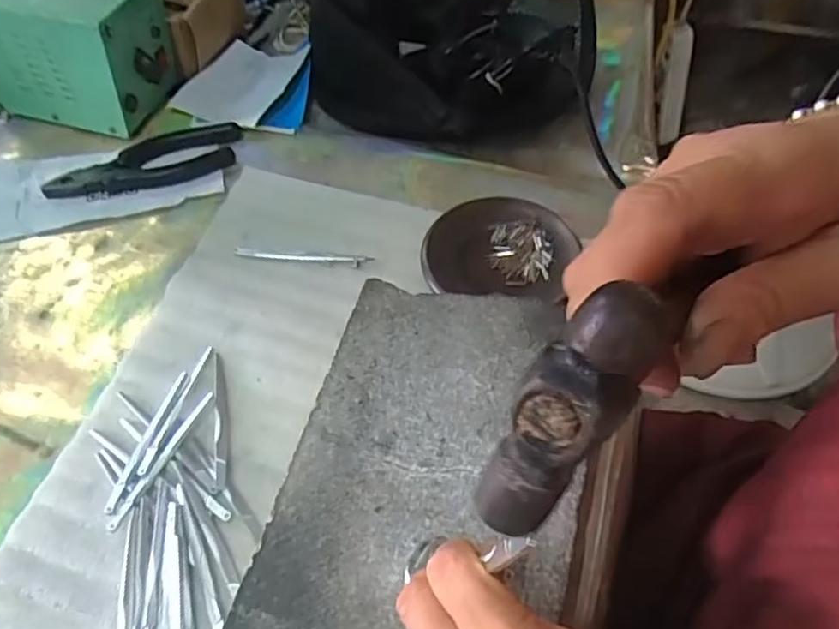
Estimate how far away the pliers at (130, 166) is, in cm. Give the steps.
Opposite edges: (43, 185), (240, 139)
Actual span across the line of sight: about 17.2 cm
Span in the image = sqrt((240 - 43)^2 + (185 - 139)^2) = 202 px
Focal length: about 620 px
Depth = focal length * actual span / span in the image = 620 * 17.2 / 202 = 52.8 cm
